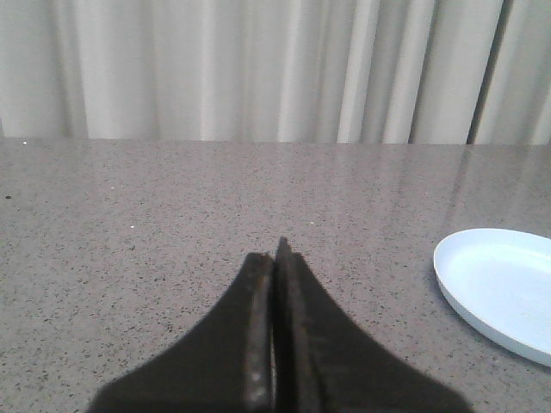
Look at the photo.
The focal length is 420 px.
the spot at (288, 138) z distance from camera:
739 millimeters.
the spot at (26, 181) or the spot at (145, 263) farther away:
The spot at (26, 181).
estimated 3D distance, the spot at (22, 231) to the spot at (26, 181):
129 millimeters.
depth at the spot at (324, 115):
740 millimeters.
proximity winner the spot at (538, 19) vs the spot at (22, 231):
The spot at (22, 231).
the spot at (50, 115) depth estimate:
679 millimeters.
